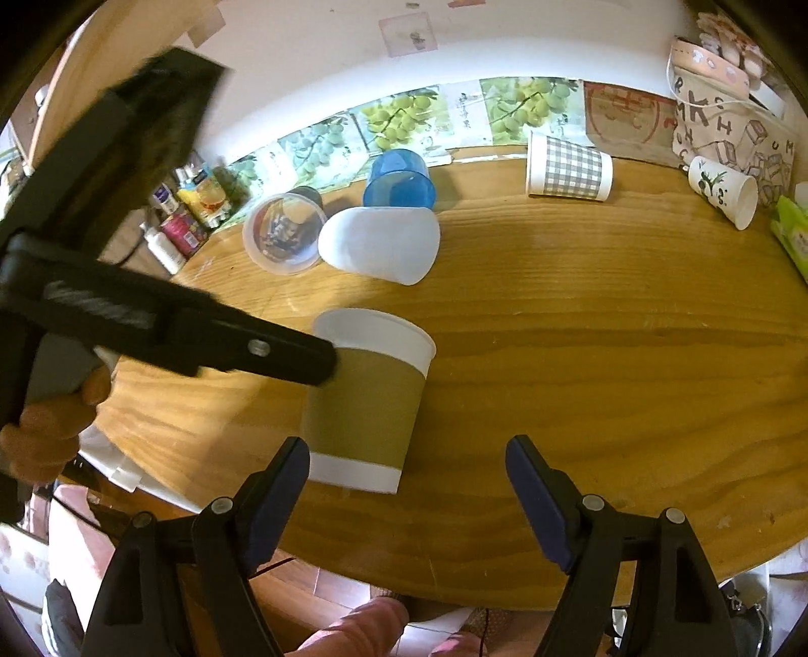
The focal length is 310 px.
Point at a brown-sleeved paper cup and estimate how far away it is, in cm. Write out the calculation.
Position in the image: (357, 418)
Opposite edges: (345, 487), (379, 312)
Size in pixels = √((379 - 345)² + (487 - 312)²) = 178 px
Physical size ≈ 8.2 cm
Depth = focal length · physical size / size in pixels = 310 · 8.2 / 178 = 14.3 cm
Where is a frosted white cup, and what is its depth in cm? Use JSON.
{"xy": [394, 245], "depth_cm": 20.6}
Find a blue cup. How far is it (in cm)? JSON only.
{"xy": [399, 181], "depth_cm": 26.1}
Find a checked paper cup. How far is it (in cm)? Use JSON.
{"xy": [562, 167], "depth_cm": 22.2}
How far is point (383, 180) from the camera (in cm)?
26.0
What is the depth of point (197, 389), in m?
0.263
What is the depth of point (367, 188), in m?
0.265
